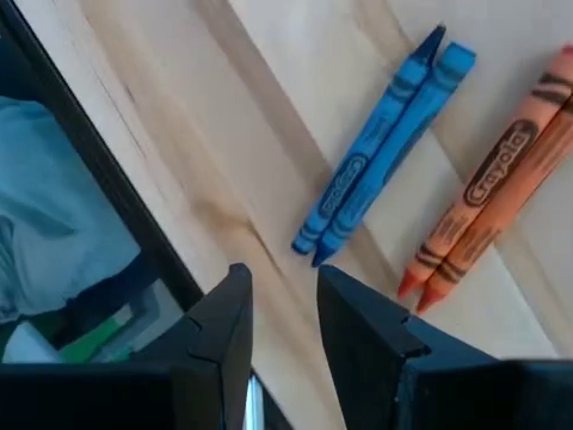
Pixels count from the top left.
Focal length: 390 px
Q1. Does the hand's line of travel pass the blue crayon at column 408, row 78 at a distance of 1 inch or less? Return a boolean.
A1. false

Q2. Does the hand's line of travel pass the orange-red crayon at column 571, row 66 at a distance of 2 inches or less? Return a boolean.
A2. false

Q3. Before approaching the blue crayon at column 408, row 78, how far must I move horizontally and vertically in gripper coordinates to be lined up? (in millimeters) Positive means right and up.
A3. [36, 54]

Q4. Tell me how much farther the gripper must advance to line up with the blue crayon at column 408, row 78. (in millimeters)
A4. 28

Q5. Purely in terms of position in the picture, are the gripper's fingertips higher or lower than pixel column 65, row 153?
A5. lower

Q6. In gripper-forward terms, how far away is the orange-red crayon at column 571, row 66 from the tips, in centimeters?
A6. 1.1

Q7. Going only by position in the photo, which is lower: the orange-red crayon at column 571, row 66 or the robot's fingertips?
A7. the robot's fingertips

